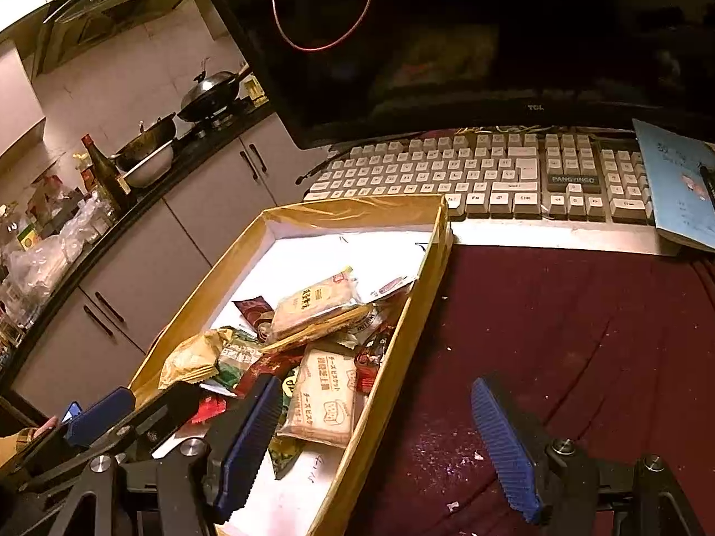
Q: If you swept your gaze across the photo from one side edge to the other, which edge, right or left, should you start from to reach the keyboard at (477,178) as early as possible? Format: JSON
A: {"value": "right"}
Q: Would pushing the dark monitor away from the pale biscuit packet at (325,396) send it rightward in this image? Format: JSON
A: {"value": "yes"}
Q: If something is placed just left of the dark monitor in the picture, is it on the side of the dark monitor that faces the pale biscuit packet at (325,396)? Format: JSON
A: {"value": "yes"}
